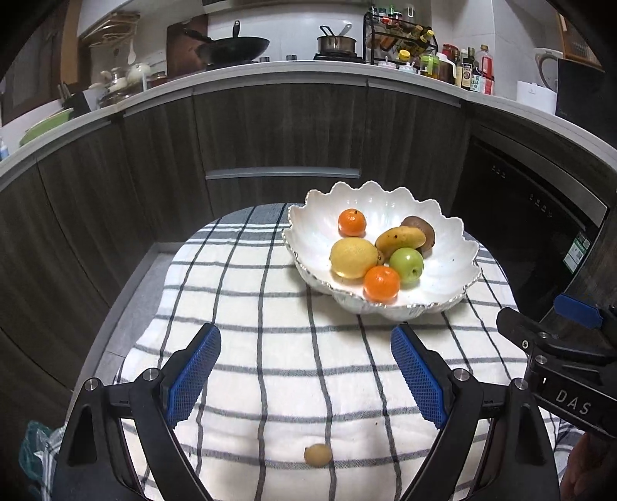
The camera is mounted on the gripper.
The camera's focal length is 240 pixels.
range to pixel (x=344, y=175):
31.0 in
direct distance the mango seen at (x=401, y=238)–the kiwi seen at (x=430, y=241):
2.7 in
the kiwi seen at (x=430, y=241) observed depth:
12.8 in
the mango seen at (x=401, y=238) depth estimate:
11.7 in
